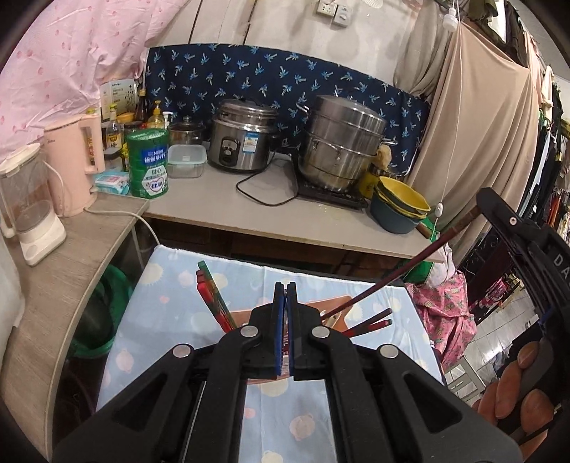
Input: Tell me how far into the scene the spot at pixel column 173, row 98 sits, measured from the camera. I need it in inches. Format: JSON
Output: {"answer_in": 32.7}
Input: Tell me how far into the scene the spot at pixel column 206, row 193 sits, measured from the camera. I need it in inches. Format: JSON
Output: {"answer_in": 25.3}
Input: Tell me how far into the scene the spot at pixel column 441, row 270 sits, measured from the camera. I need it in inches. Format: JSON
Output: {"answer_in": 33.0}
